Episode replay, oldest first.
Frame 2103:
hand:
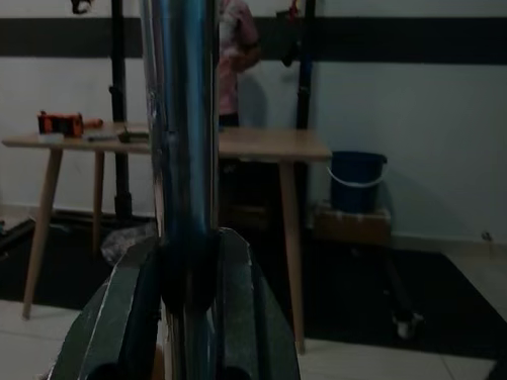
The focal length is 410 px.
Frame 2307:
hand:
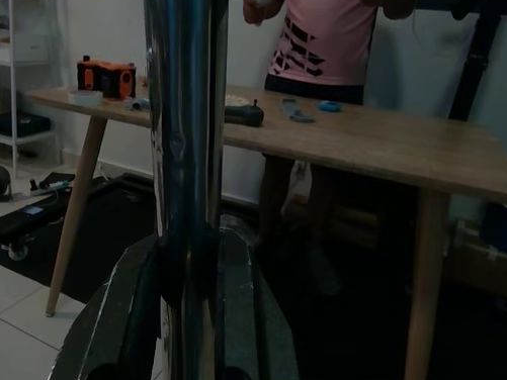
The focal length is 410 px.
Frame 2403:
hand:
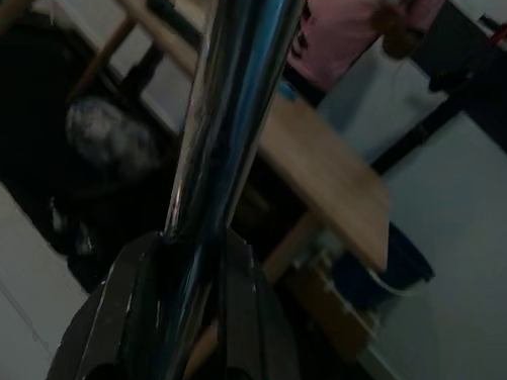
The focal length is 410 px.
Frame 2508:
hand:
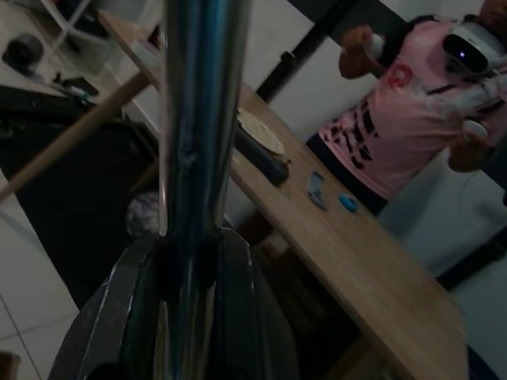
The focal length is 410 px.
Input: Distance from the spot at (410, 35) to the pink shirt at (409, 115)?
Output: approximately 24.9 centimeters
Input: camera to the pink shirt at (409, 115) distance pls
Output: approximately 117.4 centimeters
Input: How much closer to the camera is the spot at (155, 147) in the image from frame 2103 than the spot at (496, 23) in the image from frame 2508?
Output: 99.5 centimeters
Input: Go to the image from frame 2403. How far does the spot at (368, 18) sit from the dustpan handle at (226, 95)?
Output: approximately 123.1 centimeters
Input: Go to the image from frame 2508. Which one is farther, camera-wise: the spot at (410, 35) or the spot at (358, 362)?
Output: the spot at (410, 35)
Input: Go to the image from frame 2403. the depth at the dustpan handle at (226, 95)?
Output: approximately 7.6 centimeters
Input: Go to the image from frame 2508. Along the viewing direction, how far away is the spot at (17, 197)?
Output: approximately 125.1 centimeters
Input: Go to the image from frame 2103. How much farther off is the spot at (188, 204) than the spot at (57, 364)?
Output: approximately 2.6 centimeters
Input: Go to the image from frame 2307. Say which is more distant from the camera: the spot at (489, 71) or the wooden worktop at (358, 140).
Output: the spot at (489, 71)
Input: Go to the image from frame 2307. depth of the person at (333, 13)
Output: approximately 118.7 centimeters
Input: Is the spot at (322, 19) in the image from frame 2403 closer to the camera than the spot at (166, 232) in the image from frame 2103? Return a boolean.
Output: false
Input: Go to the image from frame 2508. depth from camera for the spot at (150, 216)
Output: approximately 148.1 centimeters
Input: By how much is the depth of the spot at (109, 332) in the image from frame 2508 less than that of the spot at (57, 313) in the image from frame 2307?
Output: 114.9 centimeters
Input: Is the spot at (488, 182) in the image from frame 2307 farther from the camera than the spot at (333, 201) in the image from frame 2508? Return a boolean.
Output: false
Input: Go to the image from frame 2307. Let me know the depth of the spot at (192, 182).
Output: approximately 9.0 centimeters
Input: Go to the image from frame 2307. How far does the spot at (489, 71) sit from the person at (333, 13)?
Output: approximately 62.0 centimeters
